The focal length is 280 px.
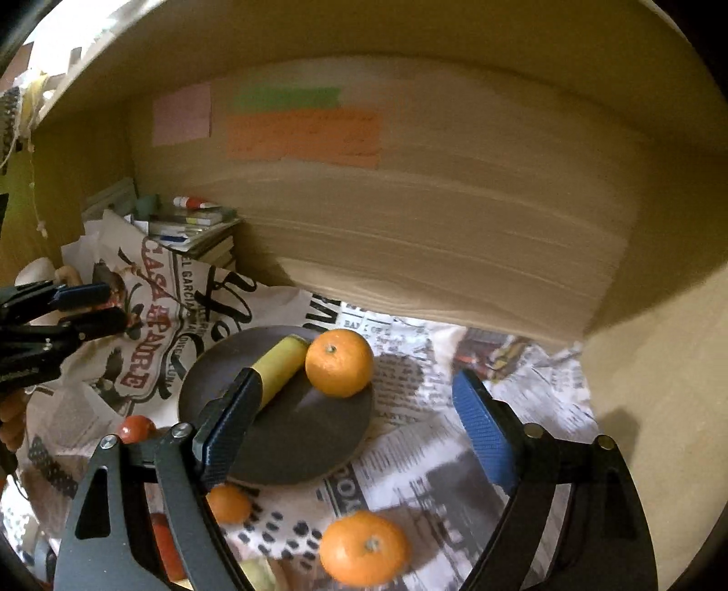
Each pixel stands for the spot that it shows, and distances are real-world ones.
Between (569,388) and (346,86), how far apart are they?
447mm

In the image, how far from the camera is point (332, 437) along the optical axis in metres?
0.23

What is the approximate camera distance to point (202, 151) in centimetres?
31.7

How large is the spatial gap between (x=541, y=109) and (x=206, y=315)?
458 millimetres

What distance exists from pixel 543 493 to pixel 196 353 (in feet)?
1.14

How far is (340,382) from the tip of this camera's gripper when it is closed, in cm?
11.9

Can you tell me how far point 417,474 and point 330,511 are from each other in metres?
0.08

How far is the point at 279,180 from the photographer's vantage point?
0.32 m

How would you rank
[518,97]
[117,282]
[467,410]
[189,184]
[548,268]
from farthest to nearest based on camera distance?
[189,184], [117,282], [548,268], [518,97], [467,410]

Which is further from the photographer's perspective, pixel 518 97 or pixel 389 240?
pixel 389 240

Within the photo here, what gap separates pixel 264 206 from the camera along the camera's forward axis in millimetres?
342

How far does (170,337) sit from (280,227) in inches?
8.29

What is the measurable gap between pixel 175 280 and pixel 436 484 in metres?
0.36

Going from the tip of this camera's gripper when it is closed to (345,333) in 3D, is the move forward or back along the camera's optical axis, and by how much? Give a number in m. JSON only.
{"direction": "forward", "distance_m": 0.136}

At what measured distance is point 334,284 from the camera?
0.38 metres

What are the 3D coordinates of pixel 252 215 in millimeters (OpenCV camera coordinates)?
(-143, -118, 356)

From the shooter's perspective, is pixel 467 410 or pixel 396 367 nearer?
pixel 467 410

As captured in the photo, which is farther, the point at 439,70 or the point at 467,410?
the point at 439,70

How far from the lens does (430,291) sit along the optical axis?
0.34 meters

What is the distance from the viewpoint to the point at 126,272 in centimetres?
29.6

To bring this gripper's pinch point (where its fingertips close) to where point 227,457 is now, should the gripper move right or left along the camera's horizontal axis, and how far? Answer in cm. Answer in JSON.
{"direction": "left", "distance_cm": 4.3}

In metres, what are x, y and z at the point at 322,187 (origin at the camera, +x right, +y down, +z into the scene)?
(-0.040, -0.132, 0.307)

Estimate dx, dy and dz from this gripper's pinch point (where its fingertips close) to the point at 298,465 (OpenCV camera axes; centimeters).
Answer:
(-5.0, 10.1, 7.4)

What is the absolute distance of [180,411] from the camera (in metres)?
0.21

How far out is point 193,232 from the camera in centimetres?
29.3

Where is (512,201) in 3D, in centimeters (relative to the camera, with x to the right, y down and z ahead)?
(16.2, -10.4, 24.8)

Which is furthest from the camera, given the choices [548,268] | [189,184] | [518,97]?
[189,184]
